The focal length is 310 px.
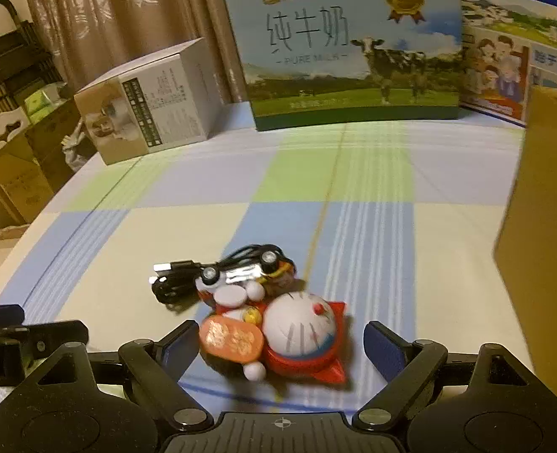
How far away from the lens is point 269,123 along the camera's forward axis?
0.391 m

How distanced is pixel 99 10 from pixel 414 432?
1.716 m

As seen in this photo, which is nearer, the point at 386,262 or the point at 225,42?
the point at 386,262

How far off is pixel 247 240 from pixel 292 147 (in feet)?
0.496

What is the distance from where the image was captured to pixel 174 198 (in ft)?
1.055

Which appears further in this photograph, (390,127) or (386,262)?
(390,127)

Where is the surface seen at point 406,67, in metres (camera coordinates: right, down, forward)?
(0.149, -0.190, 0.316)

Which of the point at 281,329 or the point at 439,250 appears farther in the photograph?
the point at 439,250

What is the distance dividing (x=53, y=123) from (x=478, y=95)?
1196 millimetres

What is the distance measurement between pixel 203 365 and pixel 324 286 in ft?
0.306

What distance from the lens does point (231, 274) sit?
0.187 metres

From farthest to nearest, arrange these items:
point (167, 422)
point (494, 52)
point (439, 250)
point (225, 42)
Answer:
point (225, 42), point (494, 52), point (439, 250), point (167, 422)

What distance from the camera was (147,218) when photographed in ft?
1.001

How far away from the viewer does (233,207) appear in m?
0.290

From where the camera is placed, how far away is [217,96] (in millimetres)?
473

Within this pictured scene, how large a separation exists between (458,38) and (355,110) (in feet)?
0.540

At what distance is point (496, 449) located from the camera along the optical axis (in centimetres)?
3.7

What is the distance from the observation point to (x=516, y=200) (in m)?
0.150

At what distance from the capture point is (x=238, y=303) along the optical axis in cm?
15.4

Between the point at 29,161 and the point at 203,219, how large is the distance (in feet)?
3.043

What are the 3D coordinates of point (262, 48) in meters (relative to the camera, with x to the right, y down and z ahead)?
(-0.019, -0.207, 0.326)

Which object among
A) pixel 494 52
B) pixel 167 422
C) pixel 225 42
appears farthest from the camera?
pixel 225 42

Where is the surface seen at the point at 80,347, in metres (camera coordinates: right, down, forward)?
(-0.059, 0.035, 0.075)
